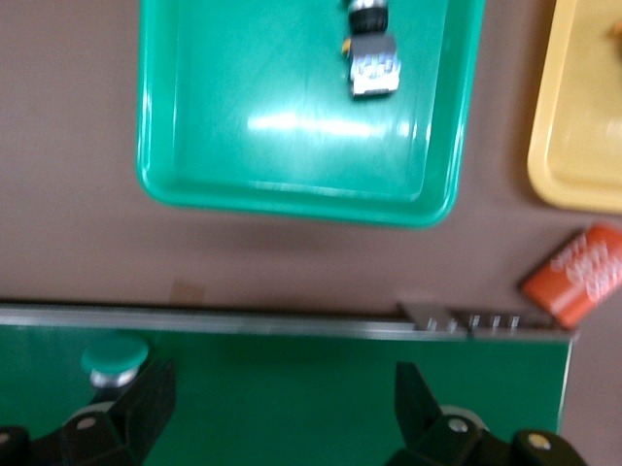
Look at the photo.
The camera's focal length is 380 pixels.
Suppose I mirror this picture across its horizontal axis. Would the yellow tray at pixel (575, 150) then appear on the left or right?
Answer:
right
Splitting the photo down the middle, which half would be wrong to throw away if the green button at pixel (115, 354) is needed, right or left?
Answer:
left
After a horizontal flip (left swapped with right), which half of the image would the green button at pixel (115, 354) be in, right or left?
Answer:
right
